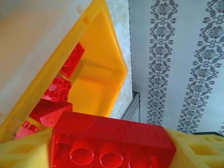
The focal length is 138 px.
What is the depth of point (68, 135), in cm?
6.9
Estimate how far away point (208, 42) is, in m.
0.363
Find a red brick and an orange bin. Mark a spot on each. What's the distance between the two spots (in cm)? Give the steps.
Red brick: pixel (112, 138), depth ~ 6.8 cm
Orange bin: pixel (99, 92), depth ~ 20.3 cm
Difference across the image ~ 2.2 cm
Depth difference = 20.3 - 6.8 = 13.5 cm
Distance = sqrt(difference across the image**2 + depth difference**2) = sqrt(2.2**2 + 13.5**2) = 13.7 cm
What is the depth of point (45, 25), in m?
0.092
